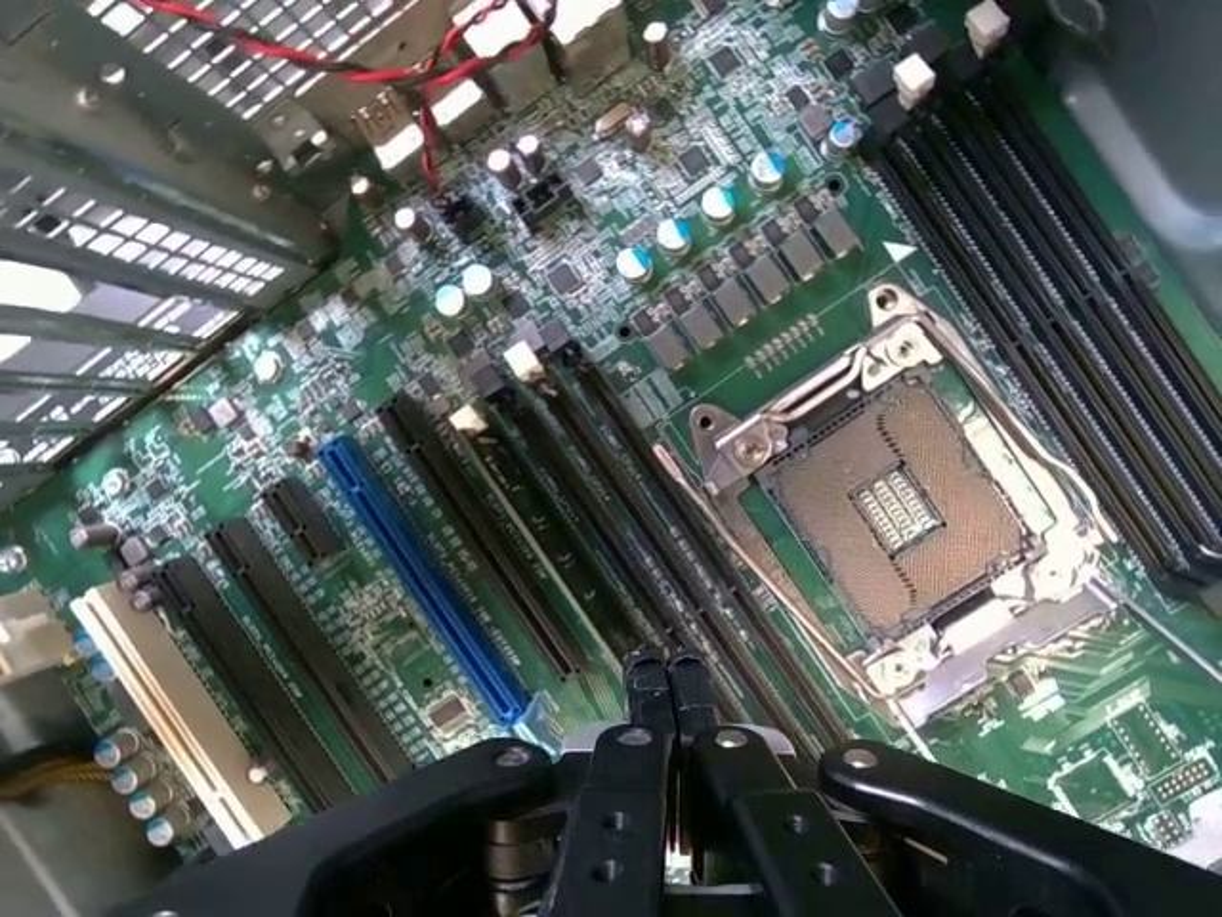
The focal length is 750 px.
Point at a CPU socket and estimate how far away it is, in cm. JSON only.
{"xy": [898, 507], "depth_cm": 19.8}
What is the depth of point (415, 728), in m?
0.216
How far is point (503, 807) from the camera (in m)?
0.096
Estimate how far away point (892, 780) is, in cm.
9.8
